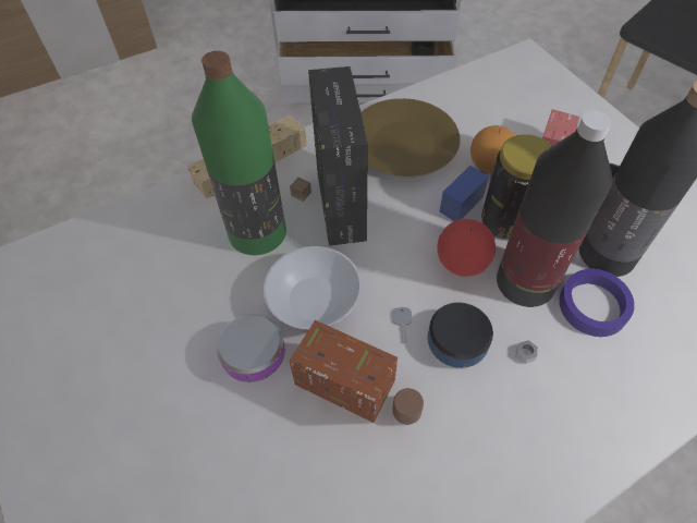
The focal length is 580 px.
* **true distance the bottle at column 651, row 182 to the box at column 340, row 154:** 38.2 cm.
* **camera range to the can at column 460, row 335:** 75.7 cm.
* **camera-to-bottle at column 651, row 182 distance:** 68.5 cm.
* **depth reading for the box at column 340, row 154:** 72.8 cm.
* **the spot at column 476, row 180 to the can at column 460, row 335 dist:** 26.4 cm.
